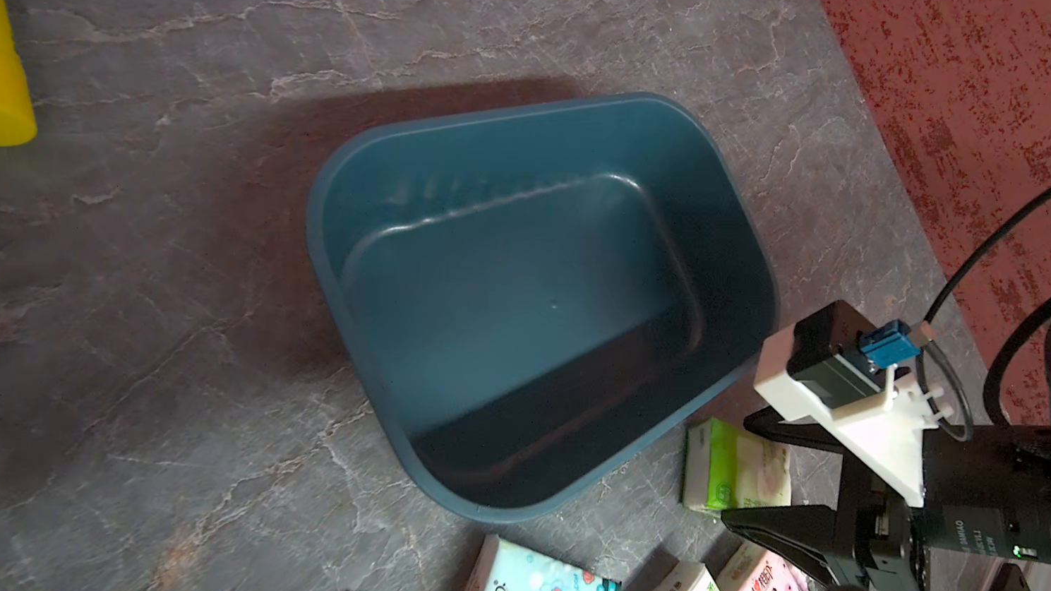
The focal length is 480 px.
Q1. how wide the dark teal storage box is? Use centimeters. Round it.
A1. 16

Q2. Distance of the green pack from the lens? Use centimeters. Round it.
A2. 30

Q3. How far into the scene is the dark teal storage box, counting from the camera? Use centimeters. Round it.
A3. 27

